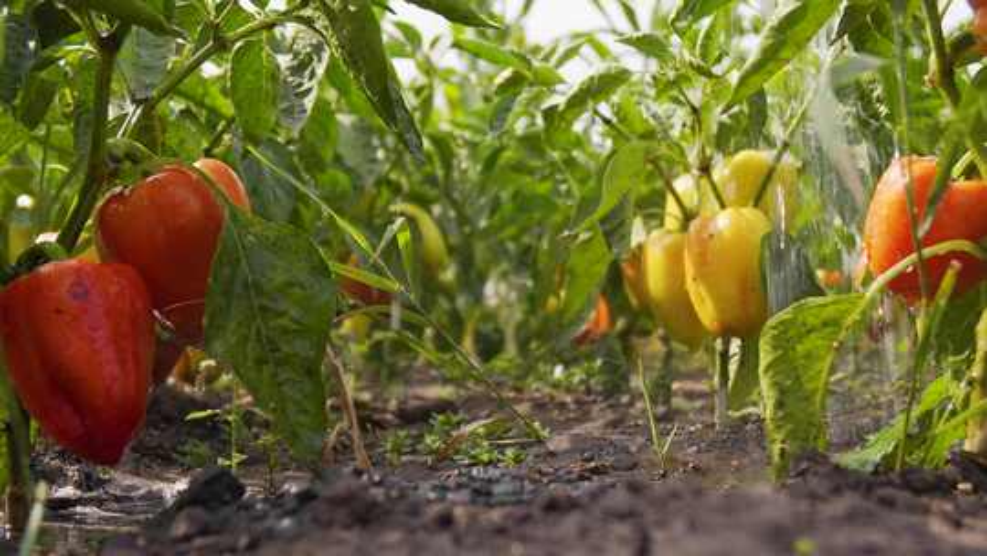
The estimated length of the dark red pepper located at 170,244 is 110 millimetres.
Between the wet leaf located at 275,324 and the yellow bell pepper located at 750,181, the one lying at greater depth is the yellow bell pepper.
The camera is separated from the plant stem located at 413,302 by 1152 millimetres.
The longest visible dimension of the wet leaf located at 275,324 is 127 millimetres.
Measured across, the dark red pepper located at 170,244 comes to 60 millimetres.
